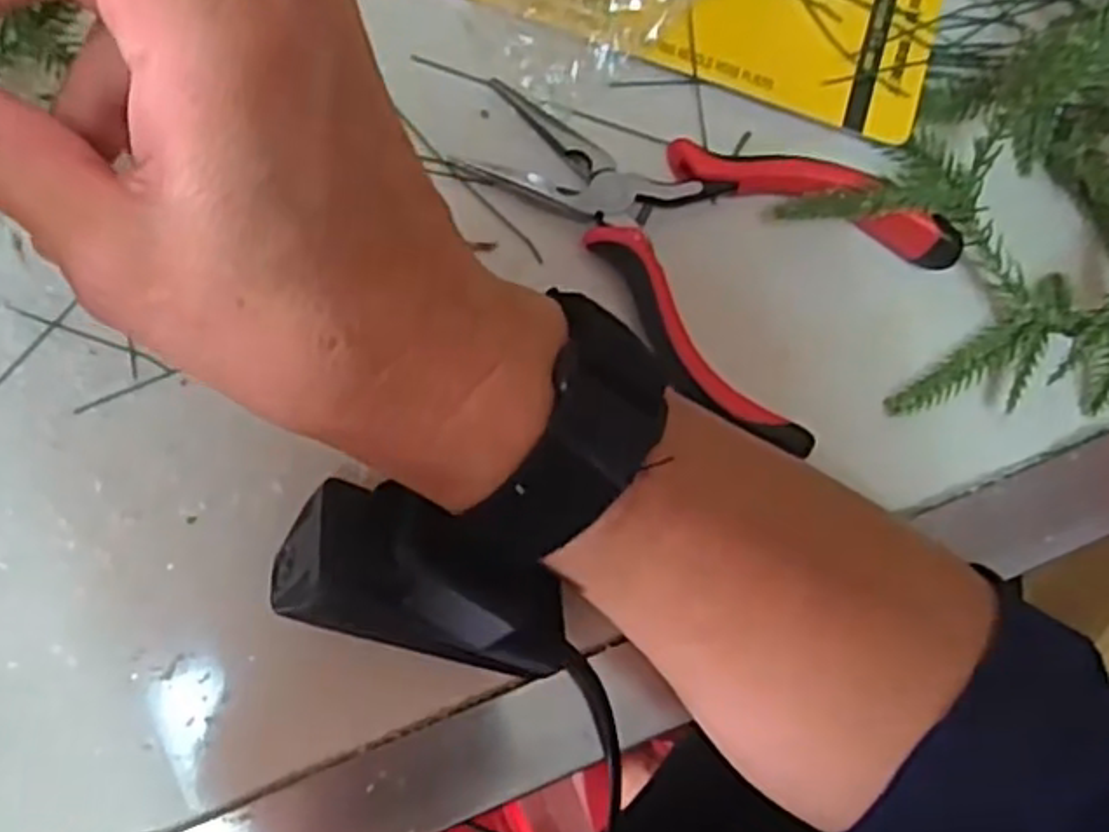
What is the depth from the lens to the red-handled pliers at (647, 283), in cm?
27.5
